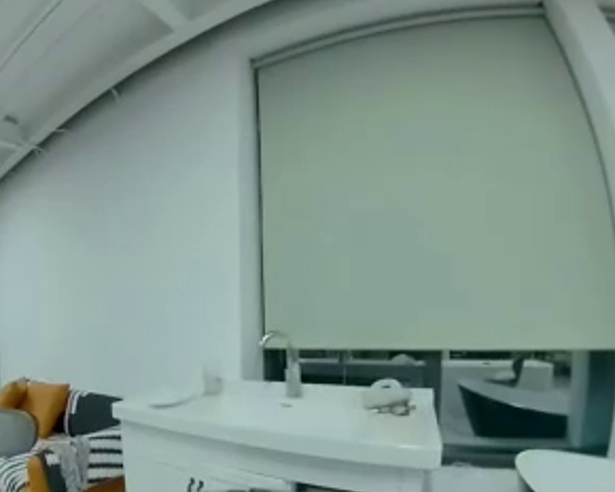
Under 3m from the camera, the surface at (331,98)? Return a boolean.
true
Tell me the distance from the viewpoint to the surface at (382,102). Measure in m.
1.509m, roughly.
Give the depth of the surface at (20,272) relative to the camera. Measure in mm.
The depth is 2053mm.
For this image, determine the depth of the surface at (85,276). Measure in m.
Around 1.707m.
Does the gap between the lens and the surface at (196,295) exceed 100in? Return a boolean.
false
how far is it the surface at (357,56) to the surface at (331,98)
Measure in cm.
It's about 27.5cm.
